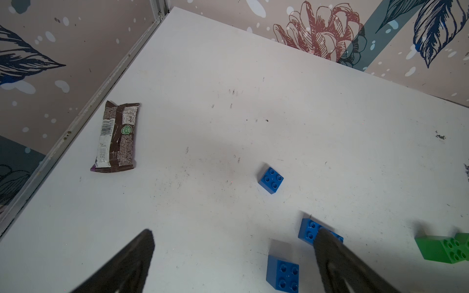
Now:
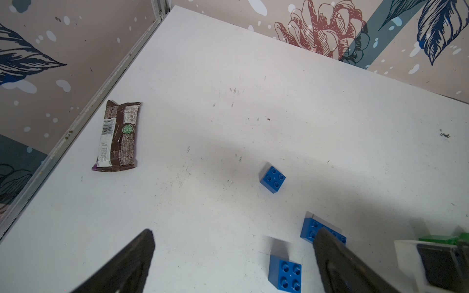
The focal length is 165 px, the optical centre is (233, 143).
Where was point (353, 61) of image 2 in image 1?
[350, 63]
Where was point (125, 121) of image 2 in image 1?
[124, 122]
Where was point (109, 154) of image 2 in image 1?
[108, 155]
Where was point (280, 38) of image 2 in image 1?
[278, 40]
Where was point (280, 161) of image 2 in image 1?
[278, 161]
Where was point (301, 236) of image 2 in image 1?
[299, 236]
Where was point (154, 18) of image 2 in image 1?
[153, 19]
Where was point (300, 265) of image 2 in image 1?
[297, 265]
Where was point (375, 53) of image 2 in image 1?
[372, 56]
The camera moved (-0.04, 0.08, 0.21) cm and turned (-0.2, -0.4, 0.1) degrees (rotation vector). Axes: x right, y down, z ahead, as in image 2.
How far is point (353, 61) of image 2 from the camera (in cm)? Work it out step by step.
Same point in image 1: (350, 63)
Lens distortion: small, but non-square pixels can throw off triangulation
Depth by eye ≈ 49.6 cm
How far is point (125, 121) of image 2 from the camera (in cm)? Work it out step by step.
Same point in image 1: (124, 122)
Lens distortion: small
Without the rotation = (124, 122) rotated by (0.2, 0.4, -0.1) degrees = (126, 122)
Shift in x = 126 - 125 = 1 px, too small to triangulate
Depth by eye ≈ 29.5 cm
